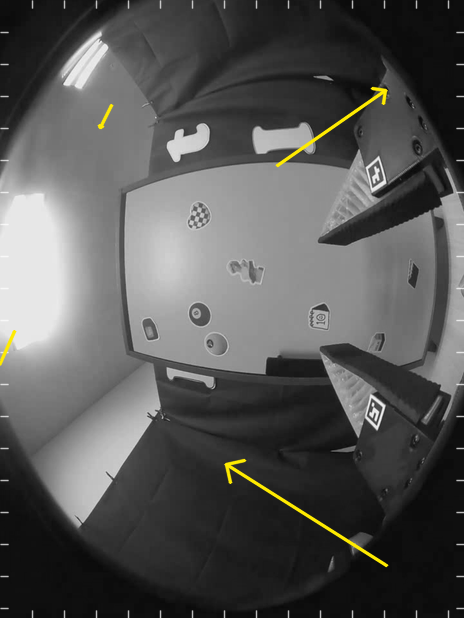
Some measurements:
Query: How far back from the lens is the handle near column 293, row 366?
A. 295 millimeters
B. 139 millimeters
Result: A
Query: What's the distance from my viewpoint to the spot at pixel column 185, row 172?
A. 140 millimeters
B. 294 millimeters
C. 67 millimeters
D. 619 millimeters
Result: B
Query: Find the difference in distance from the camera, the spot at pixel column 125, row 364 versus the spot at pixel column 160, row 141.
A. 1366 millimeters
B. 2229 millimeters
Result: A
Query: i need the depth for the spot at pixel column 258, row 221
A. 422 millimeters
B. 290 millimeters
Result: B
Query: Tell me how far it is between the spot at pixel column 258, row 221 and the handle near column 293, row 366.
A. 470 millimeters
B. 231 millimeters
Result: B
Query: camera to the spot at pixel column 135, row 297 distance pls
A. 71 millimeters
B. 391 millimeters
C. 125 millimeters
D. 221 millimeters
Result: B
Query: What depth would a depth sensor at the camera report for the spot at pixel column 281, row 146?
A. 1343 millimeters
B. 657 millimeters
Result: B
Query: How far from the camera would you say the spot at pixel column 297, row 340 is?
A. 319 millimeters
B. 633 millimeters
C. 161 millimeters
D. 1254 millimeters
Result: A
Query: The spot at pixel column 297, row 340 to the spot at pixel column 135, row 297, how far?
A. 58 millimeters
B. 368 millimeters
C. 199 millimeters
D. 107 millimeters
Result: B
